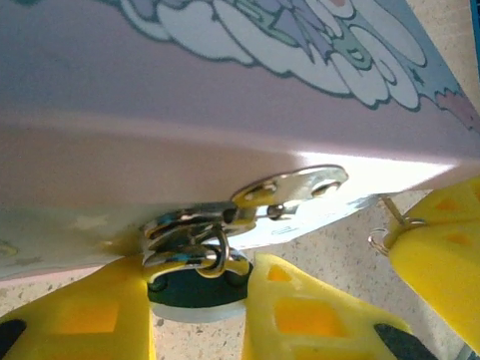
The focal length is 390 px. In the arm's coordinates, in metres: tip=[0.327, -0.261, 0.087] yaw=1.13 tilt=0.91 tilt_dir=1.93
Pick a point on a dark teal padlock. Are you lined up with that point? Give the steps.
Dark teal padlock: at (195, 292)
Going straight down, the gripper lands at: (197, 279)
Gap right in the picture: about -0.005 m
Gap up in the picture: about 0.000 m
Picture right, in the arm's axes = (cos(yaw), sin(yaw)) = (cos(1.13), sin(1.13)) = (0.427, 0.904)
Picture up, in the arm's axes = (-sin(yaw), cos(yaw)) = (-0.904, 0.427)
Move = gap right * picture right + gap up * picture up = -0.005 * (0.427, 0.904) + 0.000 * (-0.904, 0.427) = (-0.002, -0.005) m
Goal = tip + move = (0.327, -0.261) + (-0.002, -0.005) = (0.325, -0.266) m
Distance to move = sqrt((-0.002)^2 + (-0.005)^2) = 0.005 m
Lined up (within 0.02 m)? 0.005 < 0.02, so yes
